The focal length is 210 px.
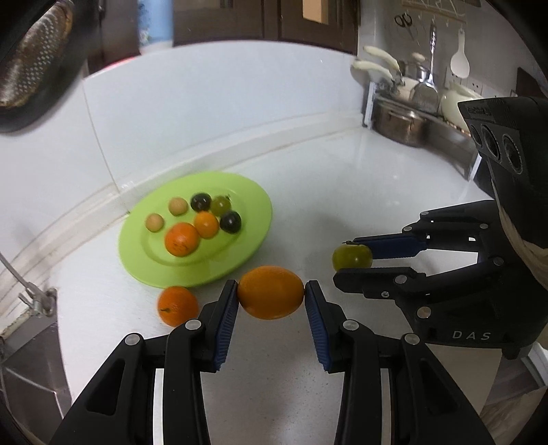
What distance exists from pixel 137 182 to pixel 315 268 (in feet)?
1.00

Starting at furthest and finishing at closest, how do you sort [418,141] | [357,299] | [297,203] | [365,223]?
[418,141]
[297,203]
[365,223]
[357,299]

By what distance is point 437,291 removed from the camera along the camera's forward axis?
76 millimetres

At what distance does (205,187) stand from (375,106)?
580mm

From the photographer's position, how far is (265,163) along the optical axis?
0.40 meters

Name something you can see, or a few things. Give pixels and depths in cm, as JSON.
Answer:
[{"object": "large orange", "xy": [271, 297], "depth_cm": 10.6}, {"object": "loose orange", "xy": [177, 305], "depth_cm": 16.2}, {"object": "green plate", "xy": [240, 253], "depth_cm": 22.3}]

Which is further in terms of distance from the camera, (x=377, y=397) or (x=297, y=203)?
(x=297, y=203)

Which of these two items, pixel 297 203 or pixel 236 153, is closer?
pixel 297 203

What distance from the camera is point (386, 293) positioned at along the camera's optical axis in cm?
10.5

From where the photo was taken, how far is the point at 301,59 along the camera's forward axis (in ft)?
1.11

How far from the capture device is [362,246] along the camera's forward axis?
0.14 m

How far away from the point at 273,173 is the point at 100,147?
11.88 inches

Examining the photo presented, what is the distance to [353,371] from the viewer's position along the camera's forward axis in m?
0.05

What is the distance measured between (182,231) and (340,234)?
0.634 feet

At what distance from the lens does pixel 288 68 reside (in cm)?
34.2

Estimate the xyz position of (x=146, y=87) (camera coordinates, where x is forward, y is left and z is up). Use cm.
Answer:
(21.5, 18.5, 21.4)

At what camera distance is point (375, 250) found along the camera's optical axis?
0.470 ft

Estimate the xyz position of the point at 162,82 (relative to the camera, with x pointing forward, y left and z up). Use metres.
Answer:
(0.226, 0.165, 0.226)
